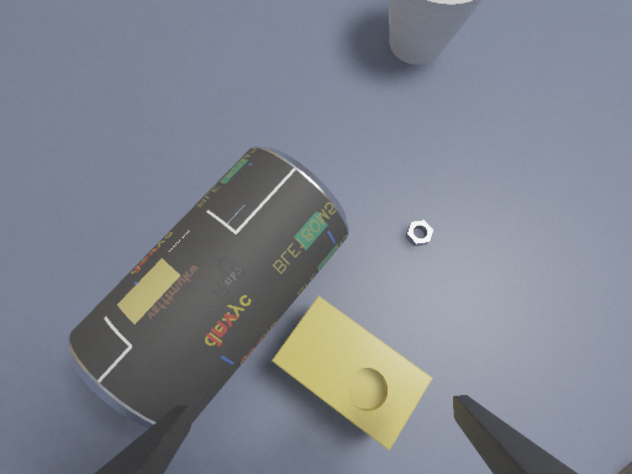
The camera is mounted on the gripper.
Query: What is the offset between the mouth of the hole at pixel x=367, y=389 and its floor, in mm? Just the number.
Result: 8
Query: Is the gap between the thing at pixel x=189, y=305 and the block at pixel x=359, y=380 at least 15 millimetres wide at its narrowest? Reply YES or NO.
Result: NO
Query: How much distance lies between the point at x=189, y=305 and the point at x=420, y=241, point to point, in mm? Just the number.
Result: 131
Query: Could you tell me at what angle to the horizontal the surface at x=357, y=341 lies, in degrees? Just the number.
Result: 0
